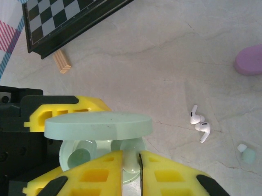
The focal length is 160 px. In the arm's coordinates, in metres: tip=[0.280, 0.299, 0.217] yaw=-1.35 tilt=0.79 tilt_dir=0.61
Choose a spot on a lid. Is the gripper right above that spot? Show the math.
Lid: at (98, 124)
Spot straight below the gripper: (131, 158)
Error right in the picture ≈ -0.004 m
Error up in the picture ≈ 0.017 m
Picture right, in the arm's axes = (cos(yaw), sin(yaw)) = (cos(-1.35), sin(-1.35)) = (0.219, -0.976)
Picture up, in the arm's axes = (-sin(yaw), cos(yaw)) = (0.976, 0.219)
Move = error right × picture right + error up × picture up = -0.004 × (0.219, -0.976) + 0.017 × (0.976, 0.219) = (0.016, 0.008) m
Goal = tip + move = (0.280, 0.299) + (0.016, 0.008) = (0.296, 0.307) m
Length of the move = √(0.016² + 0.008²) = 0.018 m
Lined up (within 0.02 m)? 0.018 < 0.02, so yes
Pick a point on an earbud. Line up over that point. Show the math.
Earbud: at (196, 119)
Spot straight below the gripper: (131, 158)
Error right in the picture ≈ 0.041 m
Error up in the picture ≈ 0.043 m
Picture right, in the arm's axes = (cos(yaw), sin(yaw)) = (cos(-1.35), sin(-1.35)) = (0.219, -0.976)
Picture up, in the arm's axes = (-sin(yaw), cos(yaw)) = (0.976, 0.219)
Move = error right × picture right + error up × picture up = 0.041 × (0.219, -0.976) + 0.043 × (0.976, 0.219) = (0.051, -0.031) m
Goal = tip + move = (0.280, 0.299) + (0.051, -0.031) = (0.331, 0.268) m
Length of the move = √(0.051² + (-0.031)²) = 0.060 m
Lined up before moving (within 0.02 m)? 0.060 ≥ 0.02, so no
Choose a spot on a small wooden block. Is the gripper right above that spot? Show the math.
Small wooden block: at (62, 62)
Spot straight below the gripper: (131, 158)
Error right in the picture ≈ -0.253 m
Error up in the picture ≈ 0.202 m
Picture right, in the arm's axes = (cos(yaw), sin(yaw)) = (cos(-1.35), sin(-1.35)) = (0.219, -0.976)
Picture up, in the arm's axes = (-sin(yaw), cos(yaw)) = (0.976, 0.219)
Move = error right × picture right + error up × picture up = -0.253 × (0.219, -0.976) + 0.202 × (0.976, 0.219) = (0.142, 0.291) m
Goal = tip + move = (0.280, 0.299) + (0.142, 0.291) = (0.422, 0.590) m
Length of the move = √(0.142² + 0.291²) = 0.324 m
Lined up (within 0.02 m)? 0.324 ≥ 0.02, so no
